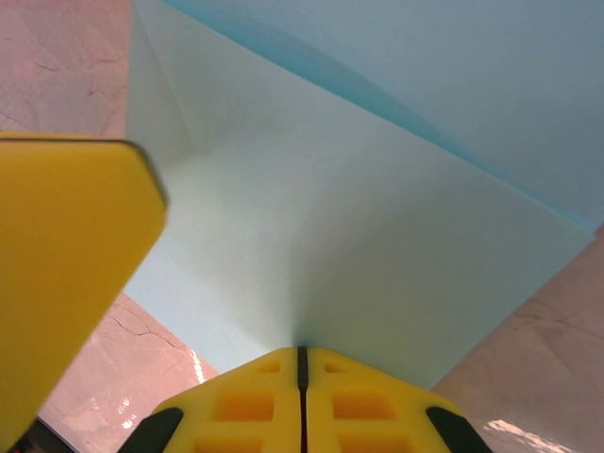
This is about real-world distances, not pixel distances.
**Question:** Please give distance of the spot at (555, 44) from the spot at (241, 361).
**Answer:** approx. 10.1 cm

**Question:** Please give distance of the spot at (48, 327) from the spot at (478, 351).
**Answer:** approx. 6.9 cm

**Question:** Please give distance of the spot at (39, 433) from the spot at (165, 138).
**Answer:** approx. 29.1 cm

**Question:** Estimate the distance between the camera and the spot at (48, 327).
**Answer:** approx. 4.5 cm

